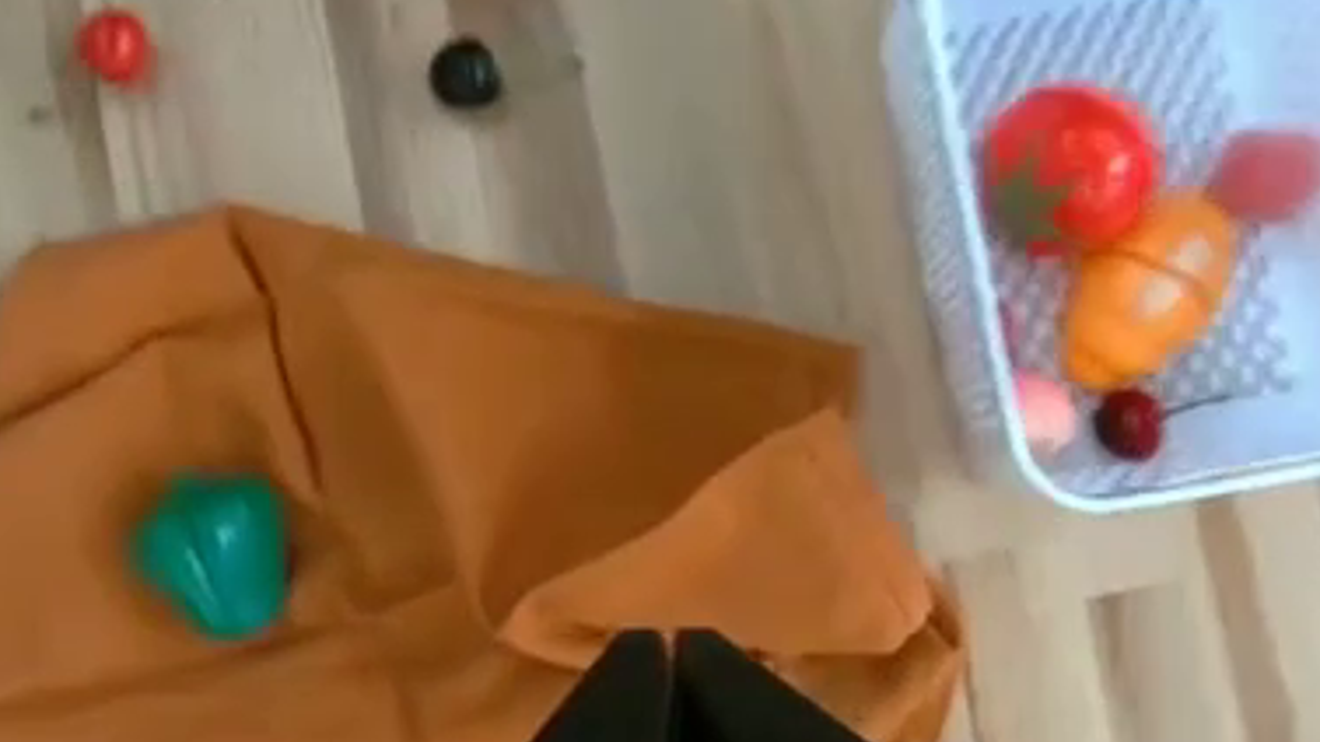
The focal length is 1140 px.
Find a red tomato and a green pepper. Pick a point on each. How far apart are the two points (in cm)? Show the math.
Red tomato: at (1066, 134), depth ≈ 34.4 cm
Green pepper: at (211, 551), depth ≈ 36.6 cm
Offset across the image ≈ 29.5 cm
Depth offset = 36.6 - 34.4 = 2.2 cm
Total distance = √(offset across the image² + depth offset²) = √(29.5² + 2.2²) = 29.6 cm
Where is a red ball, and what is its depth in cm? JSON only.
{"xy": [1129, 414], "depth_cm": 37.3}
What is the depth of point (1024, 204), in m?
0.361
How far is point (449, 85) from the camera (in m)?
0.390
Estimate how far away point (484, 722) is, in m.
0.387
